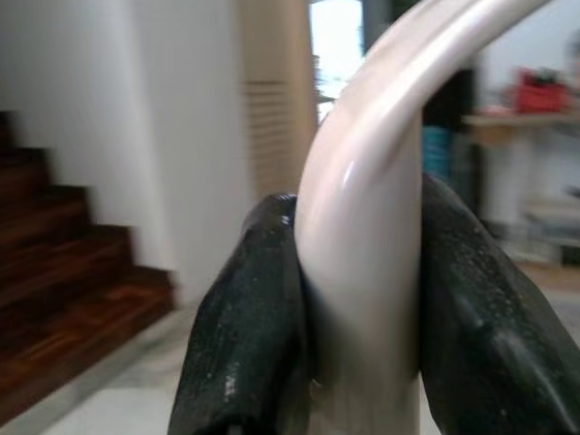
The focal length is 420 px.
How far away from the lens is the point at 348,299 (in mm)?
64

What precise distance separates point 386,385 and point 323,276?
0.080 ft

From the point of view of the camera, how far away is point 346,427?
76 millimetres

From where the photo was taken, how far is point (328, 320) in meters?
0.067

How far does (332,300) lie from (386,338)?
0.037 feet

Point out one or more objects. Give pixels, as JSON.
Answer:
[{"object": "curved cream dustpan handle", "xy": [368, 190]}]

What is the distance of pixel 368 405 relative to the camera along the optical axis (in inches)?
2.91

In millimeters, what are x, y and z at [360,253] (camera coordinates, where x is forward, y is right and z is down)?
(61, 10, 5)

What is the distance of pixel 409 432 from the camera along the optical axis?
0.079m

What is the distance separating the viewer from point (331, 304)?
0.216 feet

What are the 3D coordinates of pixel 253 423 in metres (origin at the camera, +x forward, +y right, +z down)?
(0.092, -0.008, 0.045)

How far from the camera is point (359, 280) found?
0.207 ft

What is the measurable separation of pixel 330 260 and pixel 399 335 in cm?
1.8

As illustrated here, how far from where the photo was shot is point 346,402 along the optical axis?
0.074 metres
